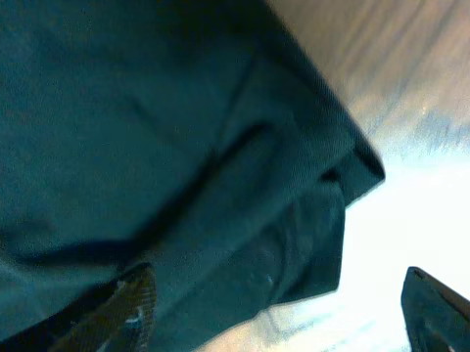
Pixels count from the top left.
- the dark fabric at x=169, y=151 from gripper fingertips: 13 cm
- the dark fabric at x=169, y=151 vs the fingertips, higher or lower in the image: higher
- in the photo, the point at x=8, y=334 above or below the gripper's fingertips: below
